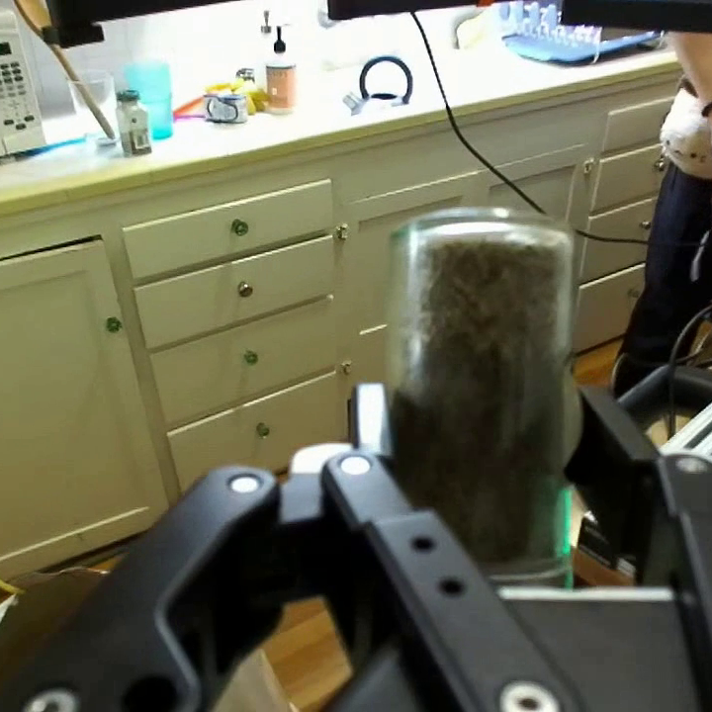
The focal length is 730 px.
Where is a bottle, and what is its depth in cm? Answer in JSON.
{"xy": [484, 335], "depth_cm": 15.4}
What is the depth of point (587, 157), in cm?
184.5
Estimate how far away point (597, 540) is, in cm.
61.9
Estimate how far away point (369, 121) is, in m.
1.52
